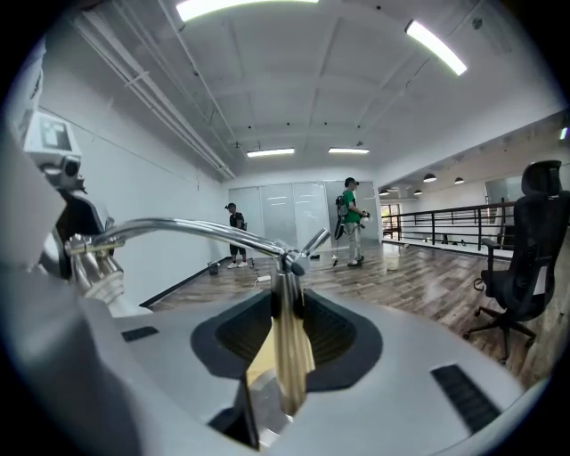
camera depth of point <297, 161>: 4.57 metres.
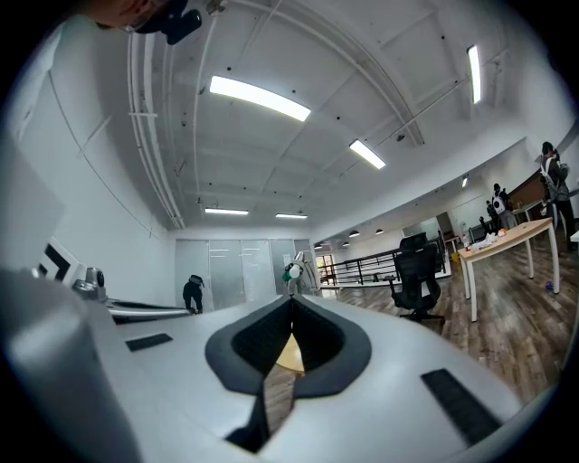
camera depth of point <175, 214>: 3.14 metres.
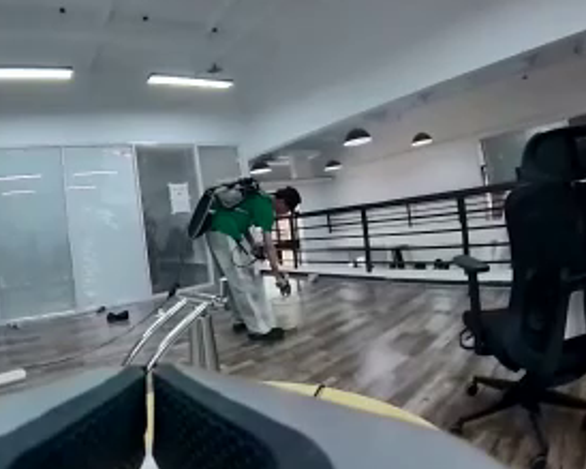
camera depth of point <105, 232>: 4.05 metres.
